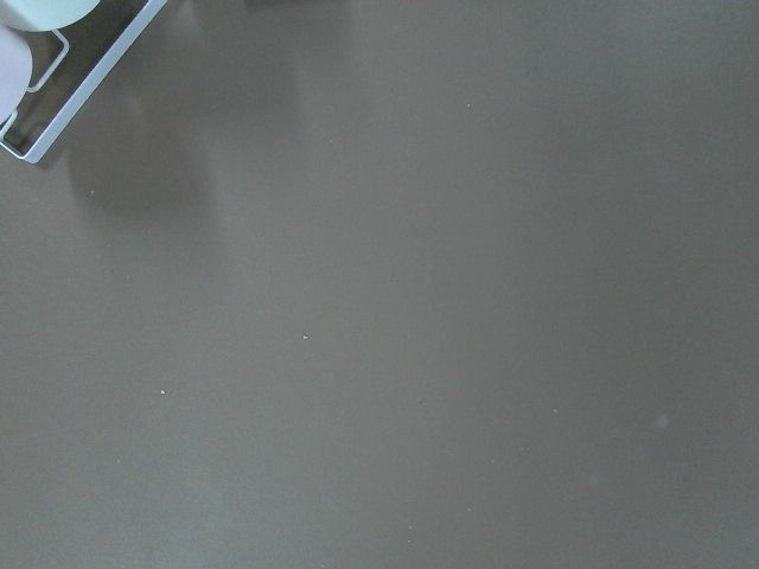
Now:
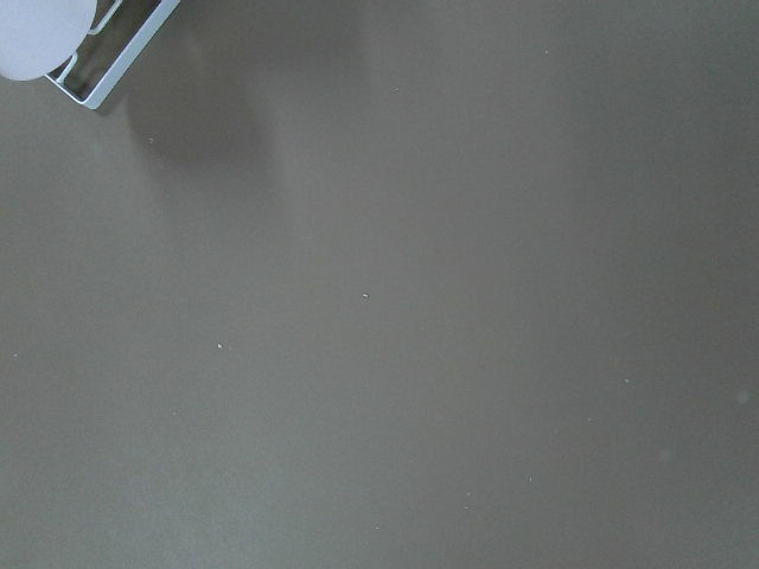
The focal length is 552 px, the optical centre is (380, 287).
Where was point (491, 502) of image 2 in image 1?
[433, 534]
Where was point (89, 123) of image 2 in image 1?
[30, 177]
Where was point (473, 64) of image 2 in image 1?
[401, 117]
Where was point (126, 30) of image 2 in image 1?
[66, 87]
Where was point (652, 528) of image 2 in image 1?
[587, 551]
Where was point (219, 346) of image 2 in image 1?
[163, 392]
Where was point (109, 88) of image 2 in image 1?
[50, 142]
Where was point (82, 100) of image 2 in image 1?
[22, 154]
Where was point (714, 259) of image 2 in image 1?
[630, 293]
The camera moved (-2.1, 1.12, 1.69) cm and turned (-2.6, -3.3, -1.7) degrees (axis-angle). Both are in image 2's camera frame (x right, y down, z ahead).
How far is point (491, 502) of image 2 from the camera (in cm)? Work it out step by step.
Same point in image 1: (433, 534)
Lens distortion: small
With the camera's turn undone = (433, 534) rotated by (2.6, 3.3, 1.7) degrees = (457, 508)
Disparity in x = 457 - 491 = -34 px
Pixels from centre = 457 - 380 = 77 px
Depth = (focal length * move right - pixels from centre * move ahead) / disparity = (552 * (-2.1) - 77 * 1.69) / (-34) = (-1159.2 - 130.13) / (-34) = -1289.33 / (-34) = 37.9 cm
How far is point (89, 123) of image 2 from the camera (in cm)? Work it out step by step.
Same point in image 1: (30, 177)
Lens distortion: small
With the camera's turn undone = (30, 177) rotated by (2.6, 3.3, 1.7) degrees = (73, 145)
Disparity in y = 145 - 123 = 22 px
Pixels from centre = 145 - 287 = -142 px
Depth = (focal length * move down - pixels from centre * move ahead) / disparity = (552 * 1.12 - (-142) * 1.69) / 22 = (618.24 - (-239.98)) / 22 = 858.22 / 22 = 39.0 cm
